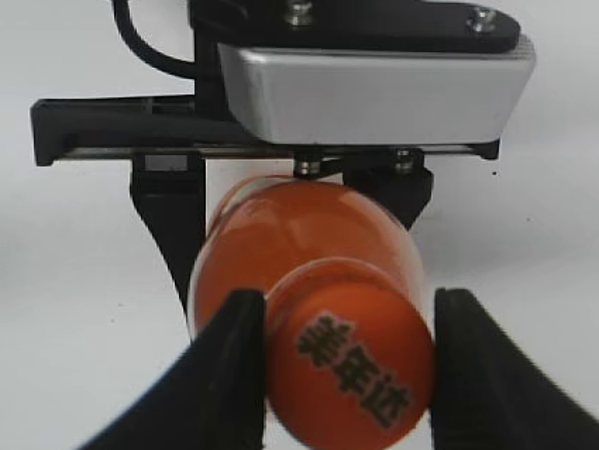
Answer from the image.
more distant of pixel column 261, row 223 / the round orange cap at column 353, row 368: pixel column 261, row 223
3D distance between the round orange cap at column 353, row 368 and pixel column 564, row 10: 308 mm
estimated depth of pixel column 575, row 216: 364 mm
pixel column 575, row 216–pixel column 261, row 223 distance: 253 mm
farther of pixel column 102, row 134 and pixel column 564, row 10: pixel column 564, row 10
camera-to-pixel column 148, row 308 distance: 350 mm
distance camera to pixel column 13, row 192: 344 mm
depth of pixel column 422, row 177: 244 mm
